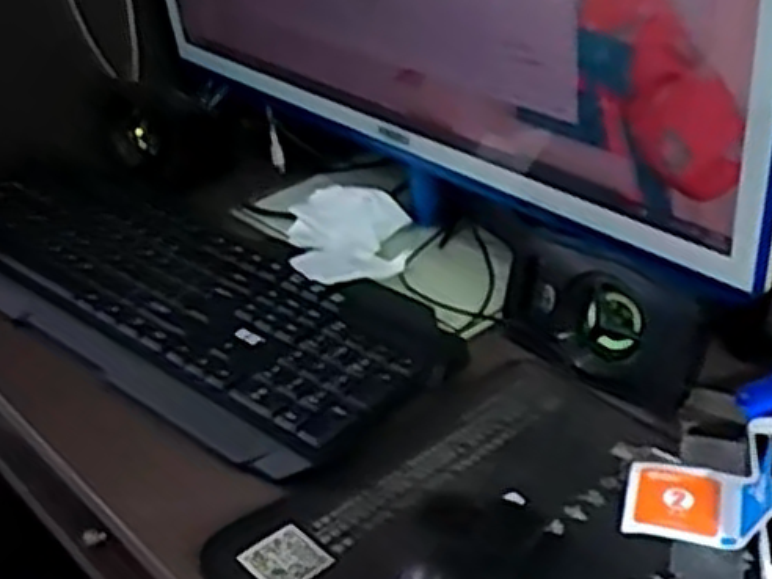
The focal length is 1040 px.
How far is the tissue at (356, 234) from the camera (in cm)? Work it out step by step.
Edges: (290, 226), (410, 225)
Real span ≈ 8.6 cm
Span in the image = sqrt((410 - 290)^2 + (226 - 225)^2) = 120 px
Distance from the camera = focal length * real span / span in the image = 1040 * 8.6 / 120 = 74.5 cm
